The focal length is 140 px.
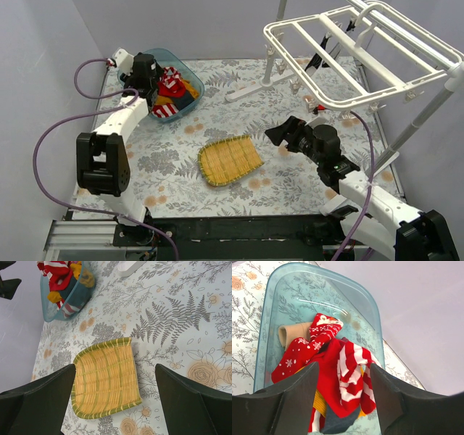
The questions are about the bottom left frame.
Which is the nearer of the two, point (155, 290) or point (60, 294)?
point (155, 290)

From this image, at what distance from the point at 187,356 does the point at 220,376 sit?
2.05 inches

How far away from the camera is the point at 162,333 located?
0.892 ft

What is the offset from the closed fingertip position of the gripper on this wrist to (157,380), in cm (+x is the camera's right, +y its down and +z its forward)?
(4.3, 1.3, -0.6)

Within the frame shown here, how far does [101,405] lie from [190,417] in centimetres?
26.3

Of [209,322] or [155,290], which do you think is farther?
[155,290]

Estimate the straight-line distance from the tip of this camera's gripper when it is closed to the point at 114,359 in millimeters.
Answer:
165

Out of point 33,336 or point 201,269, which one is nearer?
point 201,269

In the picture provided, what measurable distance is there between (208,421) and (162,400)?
6.2 centimetres

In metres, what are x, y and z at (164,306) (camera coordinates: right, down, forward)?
(0.095, -0.085, 0.281)

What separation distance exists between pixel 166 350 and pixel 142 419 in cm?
13.6

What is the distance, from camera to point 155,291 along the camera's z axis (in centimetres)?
30.2

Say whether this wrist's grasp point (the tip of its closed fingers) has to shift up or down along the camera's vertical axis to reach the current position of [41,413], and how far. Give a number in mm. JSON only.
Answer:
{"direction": "down", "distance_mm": 19}

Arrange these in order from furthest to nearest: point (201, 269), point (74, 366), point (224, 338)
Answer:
point (201, 269) → point (224, 338) → point (74, 366)

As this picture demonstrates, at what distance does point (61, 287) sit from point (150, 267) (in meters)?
0.28

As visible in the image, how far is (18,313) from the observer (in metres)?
0.68

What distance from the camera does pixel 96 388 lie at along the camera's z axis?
355 millimetres

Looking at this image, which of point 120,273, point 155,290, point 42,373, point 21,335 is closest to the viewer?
point 155,290

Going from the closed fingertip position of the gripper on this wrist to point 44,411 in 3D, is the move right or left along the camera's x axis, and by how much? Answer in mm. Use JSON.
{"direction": "left", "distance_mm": 43}

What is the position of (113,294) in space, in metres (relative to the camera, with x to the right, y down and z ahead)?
(-0.008, -0.154, 0.394)

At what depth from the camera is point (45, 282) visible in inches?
24.45

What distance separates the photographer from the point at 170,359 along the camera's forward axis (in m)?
0.25

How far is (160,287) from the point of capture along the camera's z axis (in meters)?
0.29

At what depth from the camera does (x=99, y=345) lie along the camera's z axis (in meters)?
0.33

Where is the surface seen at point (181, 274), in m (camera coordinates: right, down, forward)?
(0.125, -0.142, 0.269)

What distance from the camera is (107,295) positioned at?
0.41 meters

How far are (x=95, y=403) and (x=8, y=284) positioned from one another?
1.408ft
